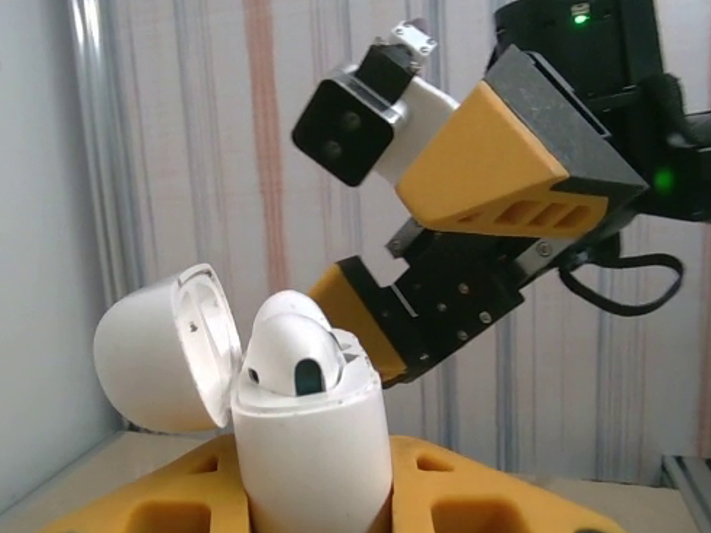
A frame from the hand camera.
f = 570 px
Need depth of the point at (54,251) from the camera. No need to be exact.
about 79 cm

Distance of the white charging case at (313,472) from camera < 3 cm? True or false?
false

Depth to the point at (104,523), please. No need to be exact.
about 6 cm

